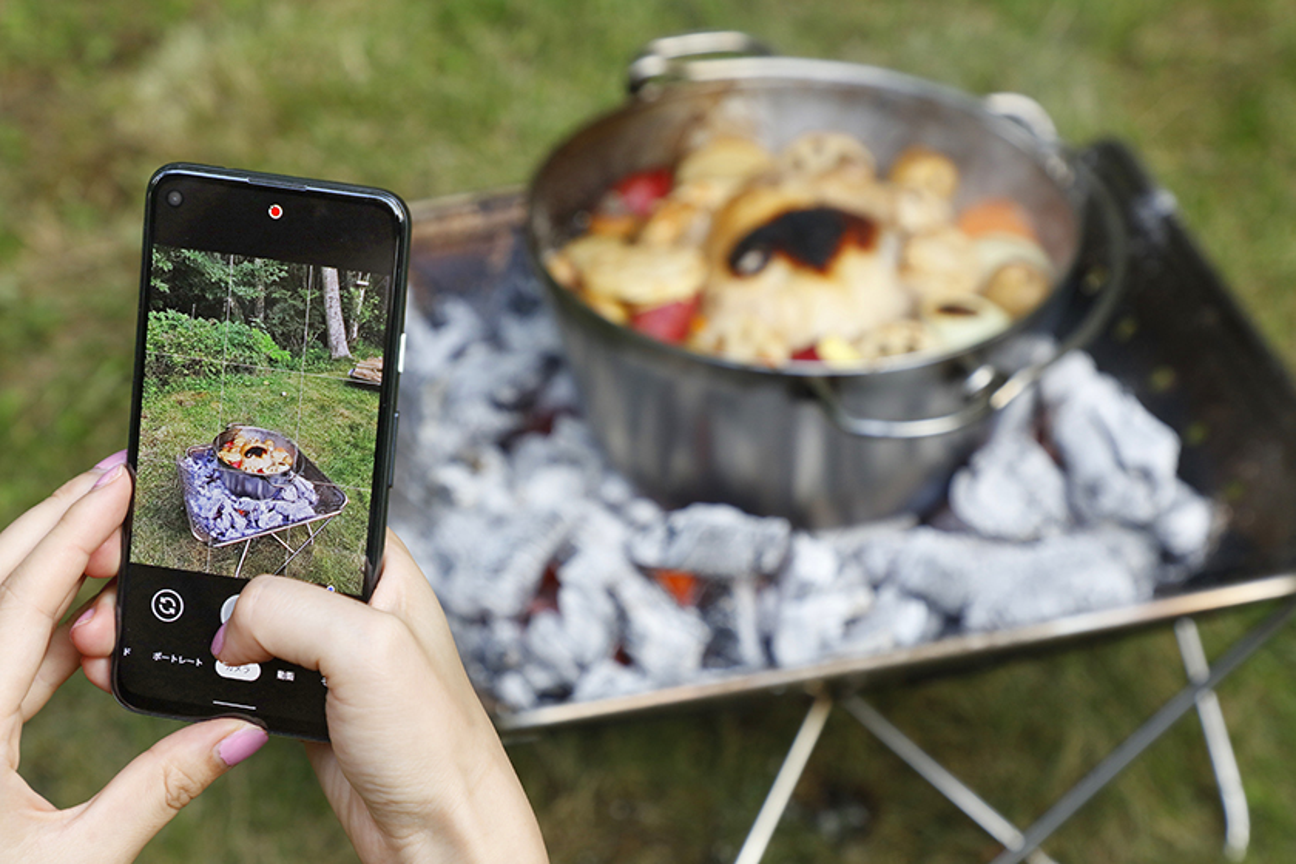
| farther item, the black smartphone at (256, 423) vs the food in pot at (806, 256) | food in pot |
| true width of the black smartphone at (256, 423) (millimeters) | 75 |
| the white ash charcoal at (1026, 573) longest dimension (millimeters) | 115 |
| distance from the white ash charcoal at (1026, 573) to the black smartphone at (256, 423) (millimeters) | 341 |
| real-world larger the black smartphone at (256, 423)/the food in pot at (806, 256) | food in pot |
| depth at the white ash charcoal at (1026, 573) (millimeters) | 552 |
